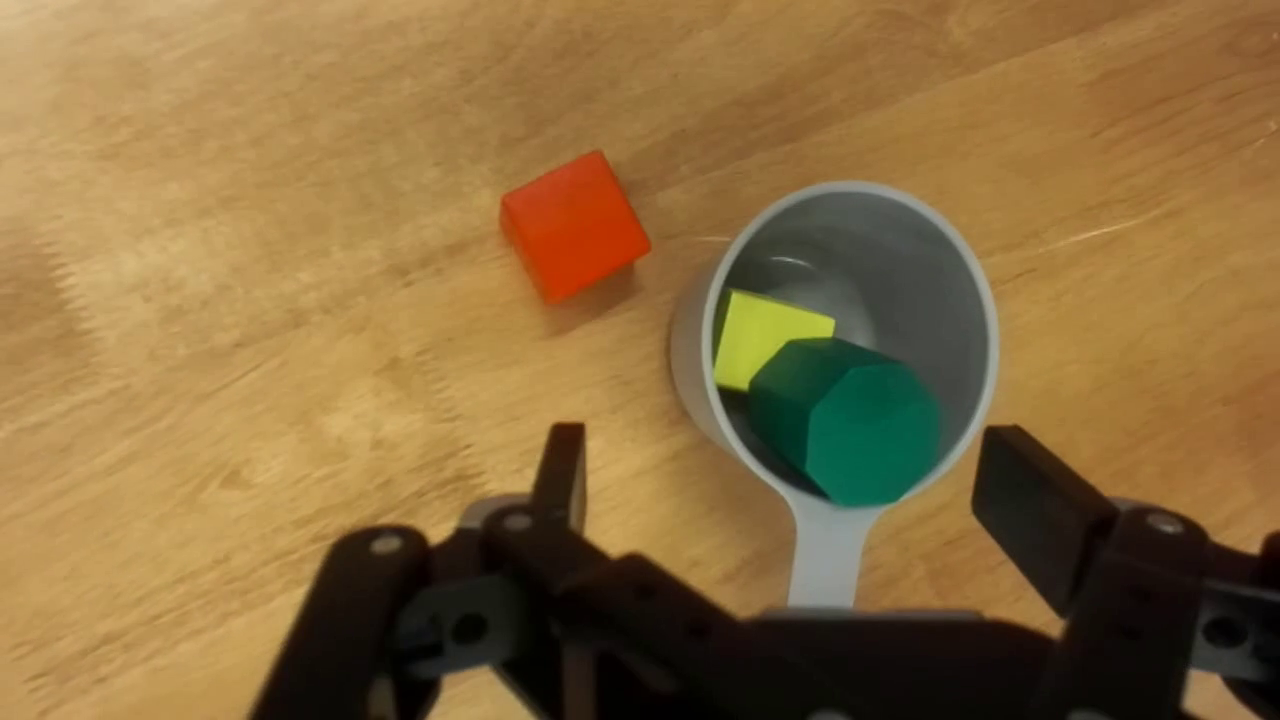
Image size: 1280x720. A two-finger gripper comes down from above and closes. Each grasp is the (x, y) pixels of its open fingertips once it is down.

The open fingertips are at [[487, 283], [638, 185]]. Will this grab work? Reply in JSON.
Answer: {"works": true}

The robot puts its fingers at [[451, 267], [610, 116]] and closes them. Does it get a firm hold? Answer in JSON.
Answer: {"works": true}

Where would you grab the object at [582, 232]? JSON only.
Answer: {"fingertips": [[487, 278], [643, 197]]}

